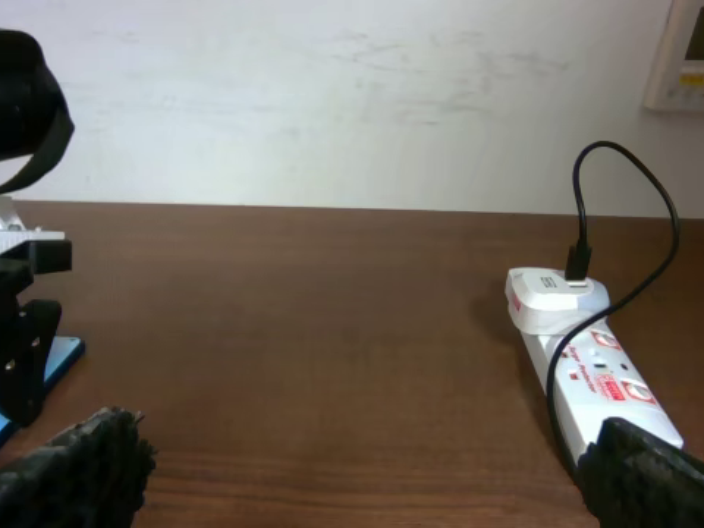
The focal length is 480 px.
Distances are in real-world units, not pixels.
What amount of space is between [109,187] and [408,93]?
40.2 cm

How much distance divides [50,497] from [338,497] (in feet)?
0.726

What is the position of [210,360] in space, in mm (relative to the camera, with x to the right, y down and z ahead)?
(-108, 74, 368)

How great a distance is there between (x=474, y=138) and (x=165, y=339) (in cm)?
41.9

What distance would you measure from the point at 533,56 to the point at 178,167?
1.479 feet

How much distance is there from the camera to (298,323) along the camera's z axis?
16.18 inches

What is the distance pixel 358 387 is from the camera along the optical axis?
343 mm

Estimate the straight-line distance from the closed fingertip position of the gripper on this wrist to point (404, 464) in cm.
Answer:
21.3

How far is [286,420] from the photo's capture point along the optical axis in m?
0.317

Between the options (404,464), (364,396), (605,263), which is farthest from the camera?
(605,263)

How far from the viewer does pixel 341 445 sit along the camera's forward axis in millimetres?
299

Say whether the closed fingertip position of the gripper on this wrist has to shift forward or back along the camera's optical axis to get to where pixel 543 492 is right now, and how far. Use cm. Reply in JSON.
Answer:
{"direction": "forward", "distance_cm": 17.5}

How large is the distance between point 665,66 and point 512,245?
0.861 ft

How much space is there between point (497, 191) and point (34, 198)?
611 millimetres

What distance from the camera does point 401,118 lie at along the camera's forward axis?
57.4 cm

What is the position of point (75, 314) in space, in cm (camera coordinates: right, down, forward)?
(-23.9, 4.4, 41.9)

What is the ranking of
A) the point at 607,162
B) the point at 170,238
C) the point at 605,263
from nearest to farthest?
1. the point at 605,263
2. the point at 170,238
3. the point at 607,162

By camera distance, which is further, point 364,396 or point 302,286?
point 302,286

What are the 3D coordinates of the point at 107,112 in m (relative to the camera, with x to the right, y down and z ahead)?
(-0.294, -0.183, 0.582)

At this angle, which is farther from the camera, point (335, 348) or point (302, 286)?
point (302, 286)

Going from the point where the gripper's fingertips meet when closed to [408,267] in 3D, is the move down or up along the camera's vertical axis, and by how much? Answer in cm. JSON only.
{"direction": "up", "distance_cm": 3.1}

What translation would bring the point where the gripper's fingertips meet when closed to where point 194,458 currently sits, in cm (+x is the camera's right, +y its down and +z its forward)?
(-9.8, 8.3, 19.5)

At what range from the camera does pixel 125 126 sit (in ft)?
1.933

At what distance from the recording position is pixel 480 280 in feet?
1.561

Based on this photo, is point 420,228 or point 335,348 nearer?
point 335,348

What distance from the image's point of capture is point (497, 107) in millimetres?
564

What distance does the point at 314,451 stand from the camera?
294 mm
